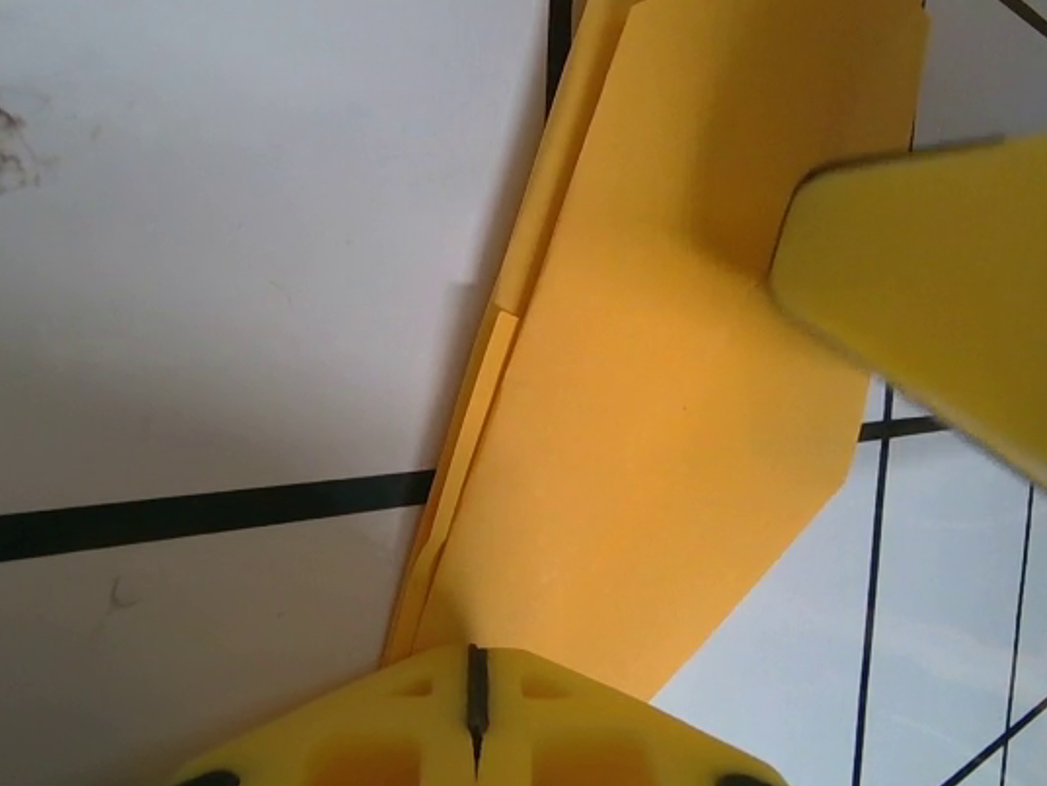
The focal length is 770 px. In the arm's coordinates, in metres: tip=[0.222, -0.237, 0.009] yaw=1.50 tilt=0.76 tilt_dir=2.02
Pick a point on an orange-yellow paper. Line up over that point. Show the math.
Orange-yellow paper: pixel (654, 432)
Where the gripper would land: (460, 677)
Gap right in the picture: about 0.031 m
Gap up in the picture: about 0.028 m
Picture right, in the arm's axes = (cos(yaw), sin(yaw)) = (cos(1.50), sin(1.50)) = (0.071, 0.997)
Picture up, in the arm's axes = (-sin(yaw), cos(yaw)) = (-0.997, 0.071)
Move = gap right * picture right + gap up * picture up = 0.031 * (0.071, 0.997) + 0.028 * (-0.997, 0.071) = (-0.026, 0.033) m
Target = tip + move = (0.222, -0.237) + (-0.026, 0.033) = (0.196, -0.204) m
Length of the move = sqrt((-0.026)^2 + 0.033^2) = 0.042 m
Lined up to begin with (within 0.02 m)? 0.042 >= 0.02, so no
